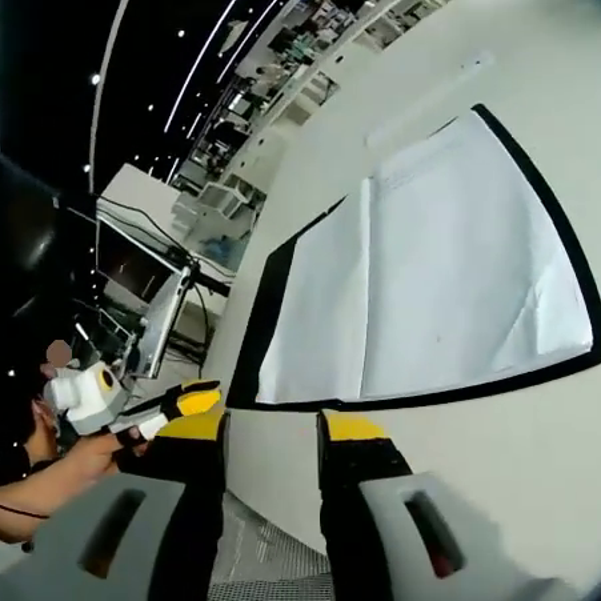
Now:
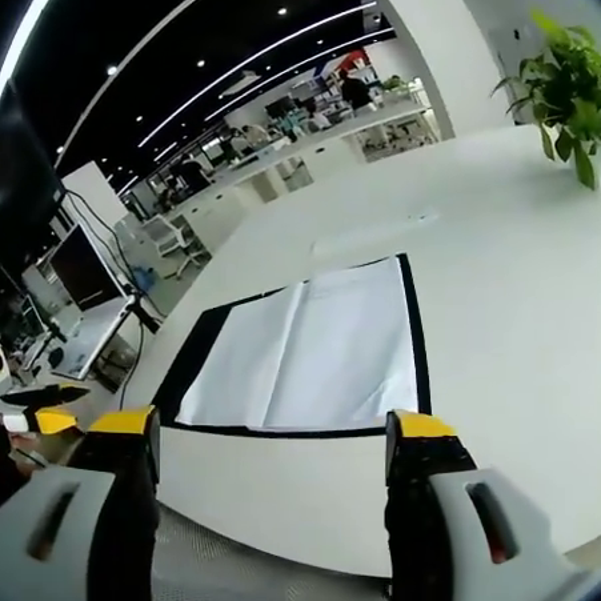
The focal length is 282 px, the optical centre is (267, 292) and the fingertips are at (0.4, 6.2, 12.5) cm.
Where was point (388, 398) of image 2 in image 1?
[548, 315]
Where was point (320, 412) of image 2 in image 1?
[441, 360]
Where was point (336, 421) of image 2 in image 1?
[468, 372]
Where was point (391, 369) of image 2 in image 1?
[535, 264]
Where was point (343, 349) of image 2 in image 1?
[451, 247]
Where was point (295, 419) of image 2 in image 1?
[403, 377]
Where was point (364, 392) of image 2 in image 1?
[506, 314]
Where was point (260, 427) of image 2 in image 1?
[357, 397]
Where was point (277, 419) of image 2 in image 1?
[379, 380]
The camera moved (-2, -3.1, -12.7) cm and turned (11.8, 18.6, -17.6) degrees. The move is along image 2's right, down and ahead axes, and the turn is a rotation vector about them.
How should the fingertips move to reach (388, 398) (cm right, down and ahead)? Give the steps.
In image 1: (548, 315)
Lens distortion: too large to triangulate
Depth by eye: about 26.4 cm
Right of the camera: about 12.8 cm
Down from the camera: about 11.1 cm
Offset = (right, down, depth) - fingertips = (12.8, 11.1, 26.4) - (0.4, 6.2, 12.5) = (12.4, 4.9, 13.9) cm
Is that point where the fingertips would close? no
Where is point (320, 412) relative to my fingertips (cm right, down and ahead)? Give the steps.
In image 1: (441, 360)
Lens distortion: large, but it mostly cancels out here
With the camera's turn undone = (441, 360) rotated by (-11.8, -18.6, 17.6) degrees = (308, 448)
Parallax in y = 448 - 412 = 36 px
Pixels from centre = 448 - 292 = 156 px
Depth = (focal length * move down - pixels from centre * move ahead) / parallax = (282 * (-3.1) - 156 * (-12.7)) / 36 = (-874.2 - (-1981.2)) / 36 = 1107 / 36 = 30.8 cm
Right of the camera: about 6.3 cm
Down from the camera: about 14.1 cm
Offset = (right, down, depth) - fingertips = (6.3, 14.1, 30.8) - (0.4, 6.2, 12.5) = (5.9, 7.9, 18.3) cm
Is that point where the fingertips would close? no
